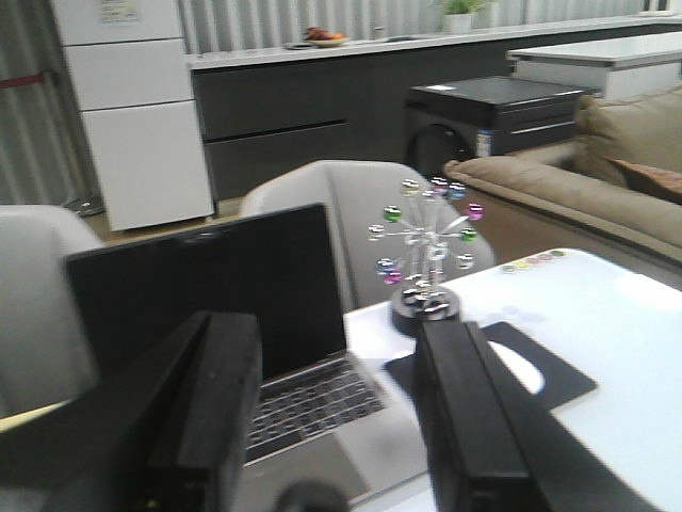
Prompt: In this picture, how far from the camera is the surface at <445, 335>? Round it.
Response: about 10cm

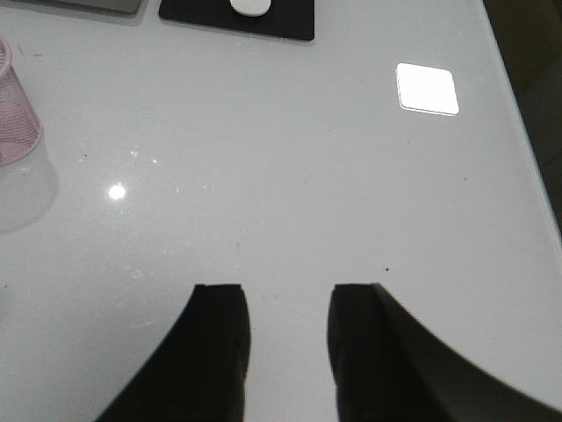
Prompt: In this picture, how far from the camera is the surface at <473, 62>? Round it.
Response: about 62cm

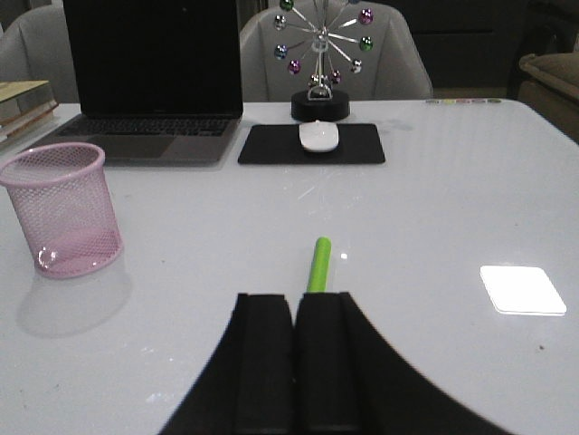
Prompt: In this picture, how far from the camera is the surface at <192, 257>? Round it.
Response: about 43cm

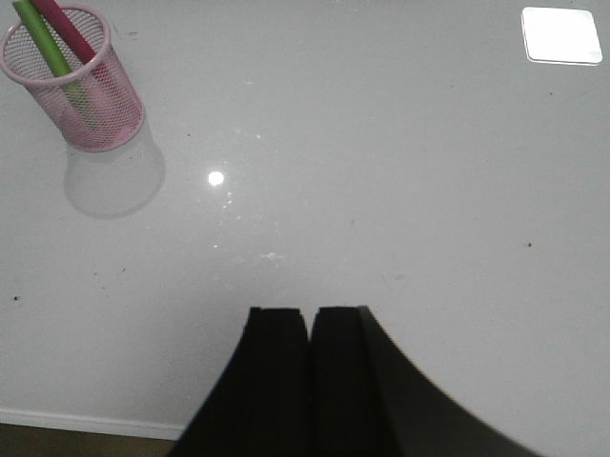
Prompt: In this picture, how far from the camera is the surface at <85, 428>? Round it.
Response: about 35cm

